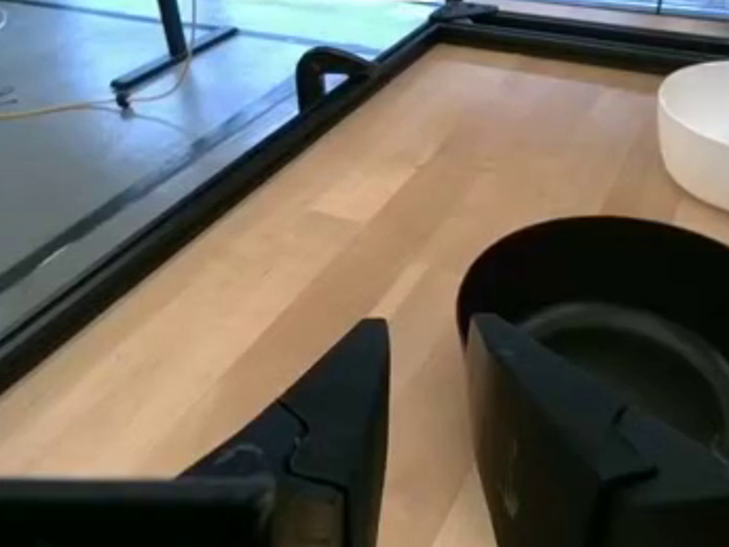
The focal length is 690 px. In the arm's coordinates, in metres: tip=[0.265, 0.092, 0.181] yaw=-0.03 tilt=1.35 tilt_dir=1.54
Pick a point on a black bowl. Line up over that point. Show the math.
Black bowl: pixel (647, 322)
Spot straight below the gripper: below the image
Gap right in the image ≈ 0.137 m
Gap up in the image ≈ 0.204 m
Image right, in the arm's axes = (cos(yaw), sin(yaw)) = (cos(-0.03), sin(-0.03)) = (1.000, -0.030)
Image up, in the arm's axes = (-sin(yaw), cos(yaw)) = (0.030, 1.000)
Move = gap right · image right + gap up · image up = 0.137 · (1.000, -0.030) + 0.204 · (0.030, 1.000) = (0.143, 0.200) m
Target = tip + move = (0.265, 0.092) + (0.143, 0.200) = (0.408, 0.292) m
Length of the move = √(0.143² + 0.200²) = 0.246 m
Lined up before the move (within 0.02 m)? 0.246 ≥ 0.02, so no
